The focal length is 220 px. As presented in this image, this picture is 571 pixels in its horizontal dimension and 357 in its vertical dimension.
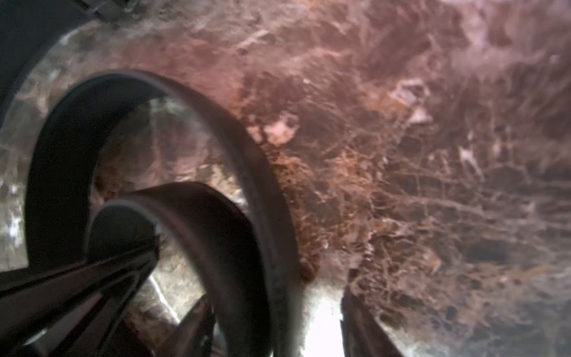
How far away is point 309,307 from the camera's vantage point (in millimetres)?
109

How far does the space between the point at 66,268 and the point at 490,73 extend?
19.1 centimetres

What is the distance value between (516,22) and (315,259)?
0.112m

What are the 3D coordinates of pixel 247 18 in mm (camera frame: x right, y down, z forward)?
(-20, -77, 112)

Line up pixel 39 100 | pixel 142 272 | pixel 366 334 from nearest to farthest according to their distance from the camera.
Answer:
pixel 366 334 < pixel 142 272 < pixel 39 100

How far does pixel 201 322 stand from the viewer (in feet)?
0.247

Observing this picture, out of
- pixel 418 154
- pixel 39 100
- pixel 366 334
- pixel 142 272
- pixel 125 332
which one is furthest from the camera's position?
pixel 39 100

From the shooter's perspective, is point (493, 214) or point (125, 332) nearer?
point (493, 214)

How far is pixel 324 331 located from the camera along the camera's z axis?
0.352 feet

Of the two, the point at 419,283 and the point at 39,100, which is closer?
the point at 419,283

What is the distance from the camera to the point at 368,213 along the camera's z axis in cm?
9.8

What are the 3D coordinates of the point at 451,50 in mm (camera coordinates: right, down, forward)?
(63, -45, 87)

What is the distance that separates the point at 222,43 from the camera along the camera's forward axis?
117 millimetres

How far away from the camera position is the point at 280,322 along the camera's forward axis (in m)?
0.082

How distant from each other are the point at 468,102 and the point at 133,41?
18.1cm

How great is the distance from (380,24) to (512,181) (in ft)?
0.245

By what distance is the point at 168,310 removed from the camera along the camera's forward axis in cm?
13.8

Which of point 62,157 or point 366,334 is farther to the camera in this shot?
point 62,157

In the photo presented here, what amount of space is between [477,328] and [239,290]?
0.092 m

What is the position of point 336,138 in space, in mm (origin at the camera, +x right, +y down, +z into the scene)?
(23, -17, 102)

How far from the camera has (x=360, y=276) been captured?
3.96 inches

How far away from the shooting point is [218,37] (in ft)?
0.386
